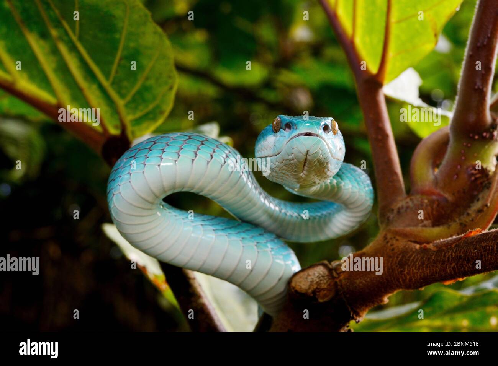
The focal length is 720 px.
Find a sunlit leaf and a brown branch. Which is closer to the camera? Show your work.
Sunlit leaf: at (212, 286), depth ~ 38.3 cm
Brown branch: at (192, 300), depth ~ 27.8 cm
Comparison: 27.8 < 38.3
Closer: brown branch
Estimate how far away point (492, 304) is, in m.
0.317
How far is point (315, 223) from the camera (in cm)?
31.9
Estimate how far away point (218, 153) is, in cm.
27.1
